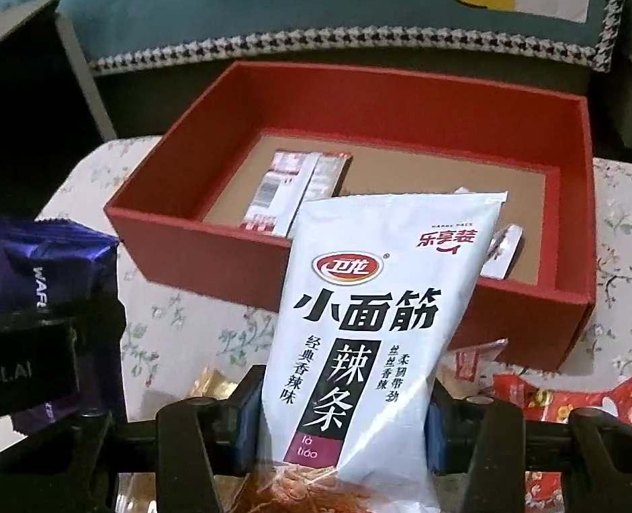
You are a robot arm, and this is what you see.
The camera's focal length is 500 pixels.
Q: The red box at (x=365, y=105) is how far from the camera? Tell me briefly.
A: About 380 mm from the camera.
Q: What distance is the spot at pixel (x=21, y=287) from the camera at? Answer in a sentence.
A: It's 180 mm away.
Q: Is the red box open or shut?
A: Open at the top
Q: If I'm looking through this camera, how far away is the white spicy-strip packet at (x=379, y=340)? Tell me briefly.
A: About 119 mm from the camera.
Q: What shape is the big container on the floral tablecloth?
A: Rectangular
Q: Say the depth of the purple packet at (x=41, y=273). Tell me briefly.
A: 176 mm or so.
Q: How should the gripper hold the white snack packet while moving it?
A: Grip it gently but firmly by its sides so the soft packaging doesn't burst or slip.
